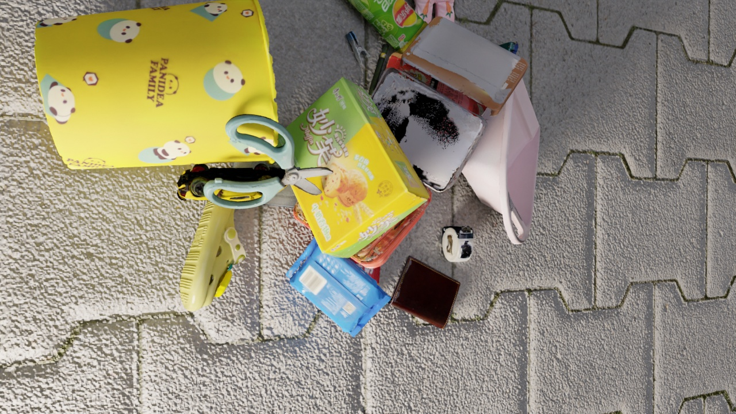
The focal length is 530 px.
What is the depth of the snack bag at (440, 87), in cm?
94.0
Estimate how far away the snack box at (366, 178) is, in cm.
76.1
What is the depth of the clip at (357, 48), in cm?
90.0
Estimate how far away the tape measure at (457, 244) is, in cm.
95.9
